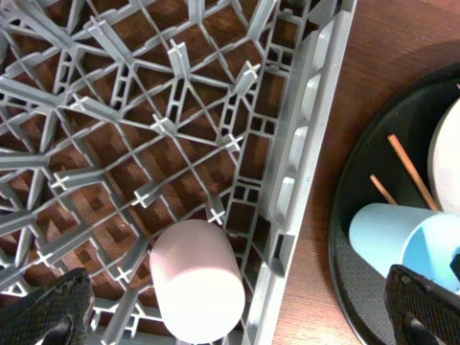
In this picture, the thin wooden chopstick at x=392, y=139 is left of the gripper or right? -> right
How far must the jaws travel forward to reach the level of the blue cup at x=384, y=242? -> 5 inches
How far to the side of the end effector does the blue cup at x=384, y=242 lie? -> 5 inches right
How much more must the gripper move forward for its fingers to be level with the thin wooden chopstick at x=392, y=139? -> 9 inches
